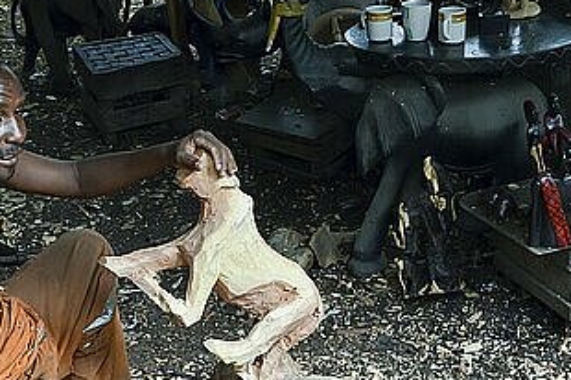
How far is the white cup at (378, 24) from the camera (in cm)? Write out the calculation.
Edges: (379, 4), (379, 43)
True size ~ 17.2 cm
Apparent size = 43 - 4 = 39 px
Focal length ~ 1130 px
Depth = focal length * true size / apparent size = 1130 * 17.2 / 39 = 498.4 cm
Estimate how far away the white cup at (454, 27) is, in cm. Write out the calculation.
Edges: (452, 5), (452, 45)
True size ~ 17.2 cm
Apparent size = 45 - 5 = 40 px
Depth = focal length * true size / apparent size = 1130 * 17.2 / 40 = 485.9 cm
